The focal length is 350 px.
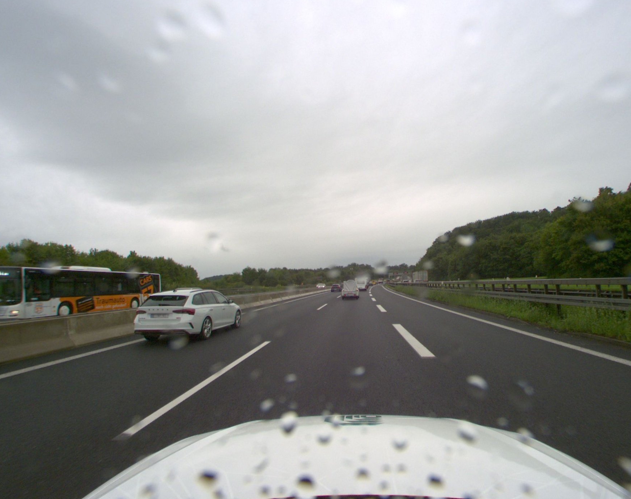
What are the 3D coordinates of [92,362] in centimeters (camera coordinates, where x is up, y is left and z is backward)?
(-237, 466, -767)

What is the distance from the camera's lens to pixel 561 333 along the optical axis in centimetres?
968

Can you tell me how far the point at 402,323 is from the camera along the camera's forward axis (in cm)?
1267

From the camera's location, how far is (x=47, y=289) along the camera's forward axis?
19.3 m

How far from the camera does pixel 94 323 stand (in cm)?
1047

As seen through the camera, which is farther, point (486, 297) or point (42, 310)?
point (42, 310)

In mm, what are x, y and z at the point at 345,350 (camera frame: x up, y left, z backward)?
(-2313, -726, -7859)

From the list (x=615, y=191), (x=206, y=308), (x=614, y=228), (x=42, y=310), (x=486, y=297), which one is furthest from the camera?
(x=615, y=191)

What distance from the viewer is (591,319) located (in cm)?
915

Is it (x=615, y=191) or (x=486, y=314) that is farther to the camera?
(x=615, y=191)

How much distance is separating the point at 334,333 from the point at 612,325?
7455 mm

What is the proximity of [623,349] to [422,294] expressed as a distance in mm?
27911

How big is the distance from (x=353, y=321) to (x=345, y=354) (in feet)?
22.4

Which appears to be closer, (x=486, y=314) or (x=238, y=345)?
(x=238, y=345)

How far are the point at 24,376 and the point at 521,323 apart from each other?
14.3 metres

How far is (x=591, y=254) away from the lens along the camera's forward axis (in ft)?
128

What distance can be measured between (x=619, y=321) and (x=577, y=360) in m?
3.67

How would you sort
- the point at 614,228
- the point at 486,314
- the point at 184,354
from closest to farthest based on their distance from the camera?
1. the point at 184,354
2. the point at 486,314
3. the point at 614,228

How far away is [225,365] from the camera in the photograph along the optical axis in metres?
6.78

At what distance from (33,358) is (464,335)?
424 inches

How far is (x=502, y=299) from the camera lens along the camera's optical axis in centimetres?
1612

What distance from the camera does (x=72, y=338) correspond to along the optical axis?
9.56m

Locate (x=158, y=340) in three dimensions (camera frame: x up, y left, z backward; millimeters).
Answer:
(-2092, 3559, -8253)
